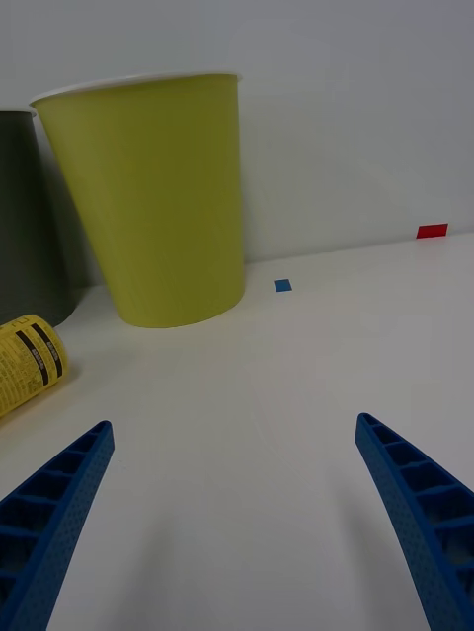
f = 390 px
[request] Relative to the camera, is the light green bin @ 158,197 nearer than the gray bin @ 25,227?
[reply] Yes.
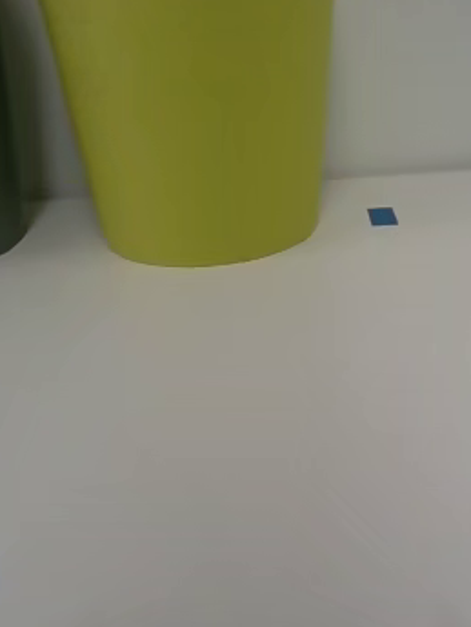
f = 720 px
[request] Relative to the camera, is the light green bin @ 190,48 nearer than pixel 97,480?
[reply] No.
